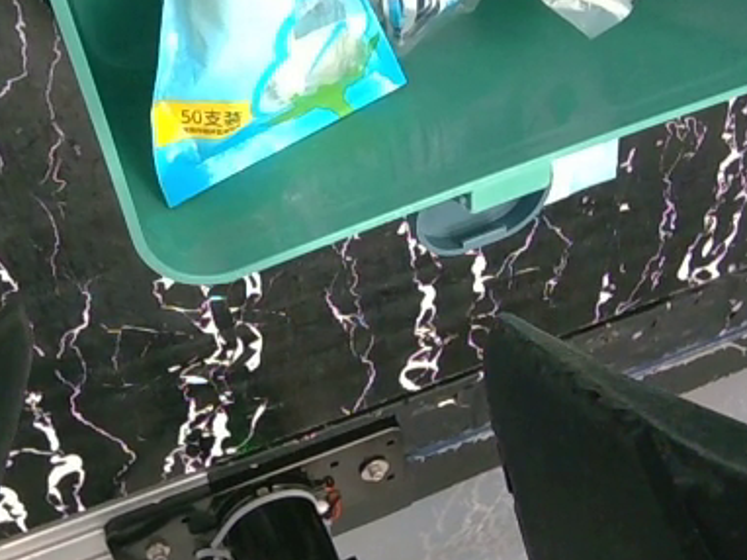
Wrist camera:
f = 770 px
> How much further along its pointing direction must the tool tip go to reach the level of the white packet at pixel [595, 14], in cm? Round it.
12 cm more.
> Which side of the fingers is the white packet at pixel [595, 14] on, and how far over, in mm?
Something like 104 mm to the right.
